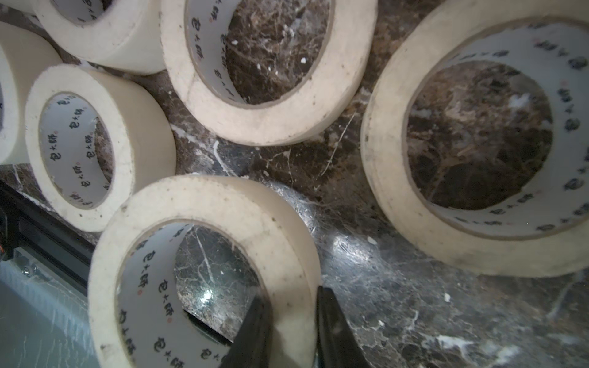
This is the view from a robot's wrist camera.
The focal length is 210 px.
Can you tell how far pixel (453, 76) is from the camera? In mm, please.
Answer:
~113 millimeters
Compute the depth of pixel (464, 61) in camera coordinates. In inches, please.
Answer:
~4.4 inches
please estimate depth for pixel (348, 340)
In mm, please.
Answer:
~65 millimeters
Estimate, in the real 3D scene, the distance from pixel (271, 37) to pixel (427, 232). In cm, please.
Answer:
~14.1 centimeters
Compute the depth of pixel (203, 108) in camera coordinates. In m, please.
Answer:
~0.118 meters
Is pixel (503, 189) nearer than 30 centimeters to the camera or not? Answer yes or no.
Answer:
yes
